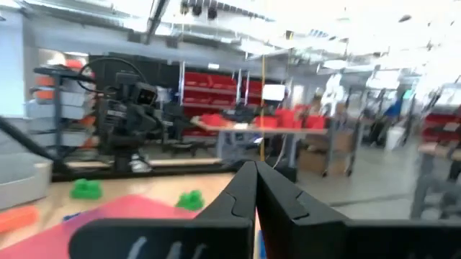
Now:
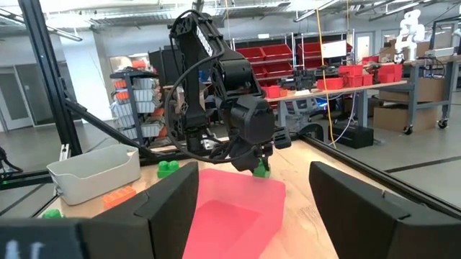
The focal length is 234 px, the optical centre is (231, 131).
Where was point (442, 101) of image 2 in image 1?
[350, 152]
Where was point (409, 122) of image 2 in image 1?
[326, 167]
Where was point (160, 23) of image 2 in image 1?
[110, 28]
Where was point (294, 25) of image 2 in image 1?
[243, 63]
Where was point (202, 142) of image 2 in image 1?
[131, 163]
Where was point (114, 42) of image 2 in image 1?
[49, 33]
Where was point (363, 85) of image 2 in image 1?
[293, 128]
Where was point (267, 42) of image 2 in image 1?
[216, 72]
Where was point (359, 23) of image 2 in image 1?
[296, 74]
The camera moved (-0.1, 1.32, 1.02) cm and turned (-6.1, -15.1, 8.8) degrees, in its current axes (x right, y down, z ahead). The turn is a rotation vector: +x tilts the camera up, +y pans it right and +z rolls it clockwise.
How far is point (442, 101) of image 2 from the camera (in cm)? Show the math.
In image 1: (350, 152)
Lens distortion: small
With the camera's turn undone = (350, 152) rotated by (6.1, 15.1, -8.8) degrees = (442, 101)
Parallax in x = 442 − 442 = 0 px, too small to triangulate
Estimated depth ≈ 308.8 cm
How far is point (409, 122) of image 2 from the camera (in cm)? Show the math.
In image 1: (326, 167)
Lens distortion: small
With the camera's turn undone = (326, 167) rotated by (6.1, 15.1, -8.8) degrees = (411, 123)
Parallax in x = 411 − 409 = 2 px, too small to triangulate
Estimated depth ≈ 311.1 cm
